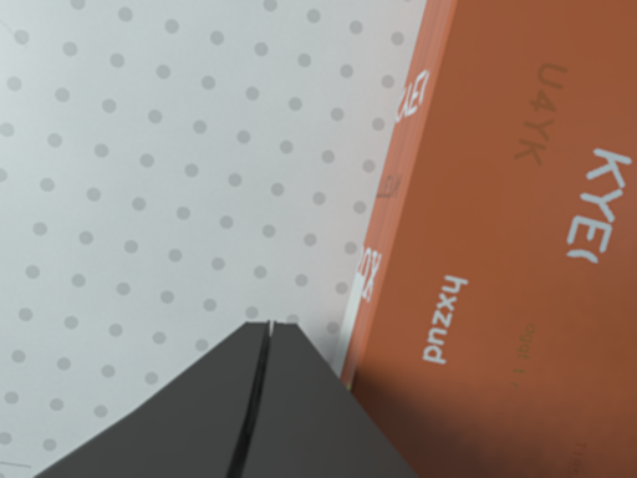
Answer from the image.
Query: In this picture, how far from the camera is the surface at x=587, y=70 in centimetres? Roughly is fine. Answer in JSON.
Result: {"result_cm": 9}
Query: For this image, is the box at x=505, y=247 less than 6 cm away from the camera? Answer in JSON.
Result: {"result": false}
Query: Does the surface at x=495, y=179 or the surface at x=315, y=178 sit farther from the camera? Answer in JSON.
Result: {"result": "surface at x=315, y=178"}
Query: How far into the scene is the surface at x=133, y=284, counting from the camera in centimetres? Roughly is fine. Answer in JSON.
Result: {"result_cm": 11}
